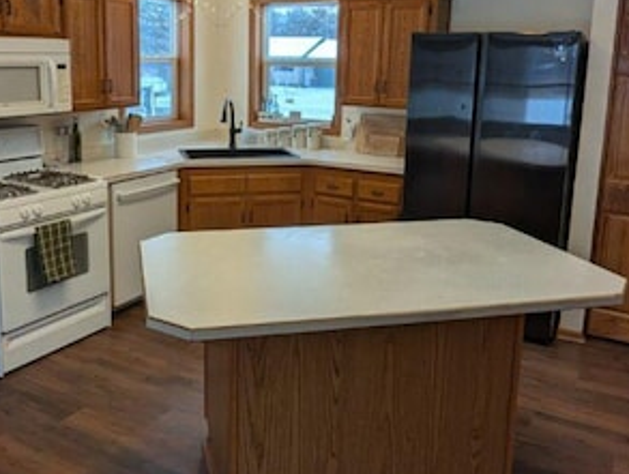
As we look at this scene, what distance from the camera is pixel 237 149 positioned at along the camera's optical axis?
188 inches

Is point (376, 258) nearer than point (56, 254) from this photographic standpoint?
Yes

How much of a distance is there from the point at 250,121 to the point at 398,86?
149 cm

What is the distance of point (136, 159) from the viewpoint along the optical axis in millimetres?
4265

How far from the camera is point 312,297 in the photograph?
193 centimetres

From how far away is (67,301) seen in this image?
11.2 feet

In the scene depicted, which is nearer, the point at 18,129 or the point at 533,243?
the point at 533,243

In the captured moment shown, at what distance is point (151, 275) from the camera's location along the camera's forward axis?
2.01 meters

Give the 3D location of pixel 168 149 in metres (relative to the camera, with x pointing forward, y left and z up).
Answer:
(4.81, 1.18, 0.72)

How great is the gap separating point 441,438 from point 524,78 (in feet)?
7.23

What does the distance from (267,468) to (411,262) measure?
0.87m

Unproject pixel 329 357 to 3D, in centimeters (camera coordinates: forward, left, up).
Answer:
(210, -4, -39)

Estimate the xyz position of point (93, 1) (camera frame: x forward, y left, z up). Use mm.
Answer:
(3620, 1390, 1486)

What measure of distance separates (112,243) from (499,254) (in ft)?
7.75

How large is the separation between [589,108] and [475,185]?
771mm

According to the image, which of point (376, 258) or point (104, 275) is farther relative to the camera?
point (104, 275)

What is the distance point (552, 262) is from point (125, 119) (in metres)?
3.17

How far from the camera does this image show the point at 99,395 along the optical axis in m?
3.05

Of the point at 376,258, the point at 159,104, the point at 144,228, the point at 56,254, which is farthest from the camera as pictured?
the point at 159,104

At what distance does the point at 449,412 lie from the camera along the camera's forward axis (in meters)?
2.32

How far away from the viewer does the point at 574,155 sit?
147 inches

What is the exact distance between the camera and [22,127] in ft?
11.8

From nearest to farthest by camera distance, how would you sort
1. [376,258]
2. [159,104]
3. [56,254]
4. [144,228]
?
1. [376,258]
2. [56,254]
3. [144,228]
4. [159,104]
